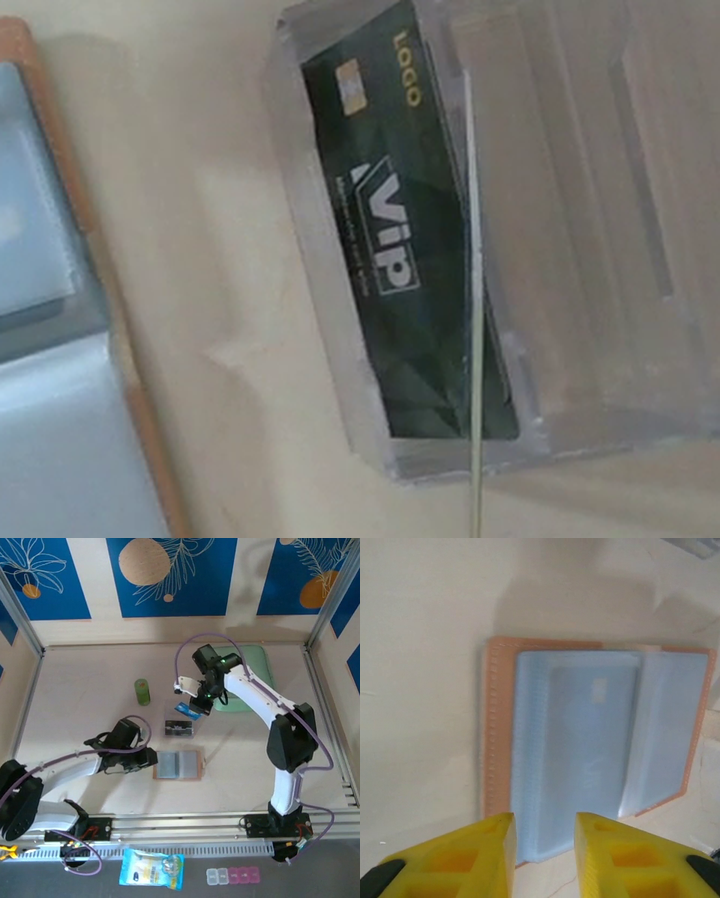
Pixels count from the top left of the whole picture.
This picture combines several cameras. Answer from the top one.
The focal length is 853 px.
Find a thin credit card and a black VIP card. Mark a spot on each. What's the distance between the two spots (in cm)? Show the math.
Thin credit card: at (409, 316), depth ~ 19.1 cm
Black VIP card: at (394, 230), depth ~ 18.8 cm
Offset in the image plane ~ 1.9 cm
Depth offset = 19.1 - 18.8 = 0.3 cm
Distance = sqrt(offset in the image plane**2 + depth offset**2) = sqrt(1.9**2 + 0.3**2) = 1.9 cm
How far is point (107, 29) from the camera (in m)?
0.219
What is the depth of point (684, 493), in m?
0.218
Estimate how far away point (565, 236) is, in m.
0.214
